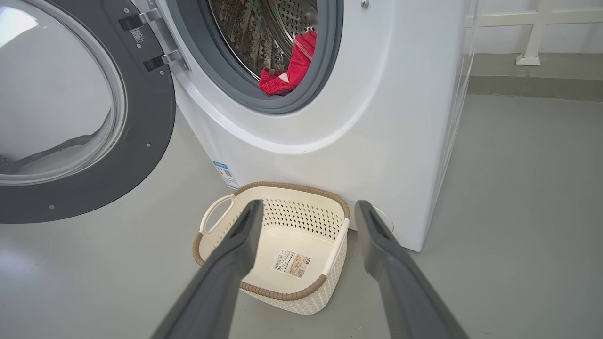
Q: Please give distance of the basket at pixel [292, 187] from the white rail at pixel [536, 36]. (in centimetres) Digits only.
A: 93.9
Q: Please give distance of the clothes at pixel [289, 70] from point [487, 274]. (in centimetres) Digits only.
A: 51.5
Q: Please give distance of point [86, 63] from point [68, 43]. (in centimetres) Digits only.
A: 3.7
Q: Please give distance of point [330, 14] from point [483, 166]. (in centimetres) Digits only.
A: 55.9
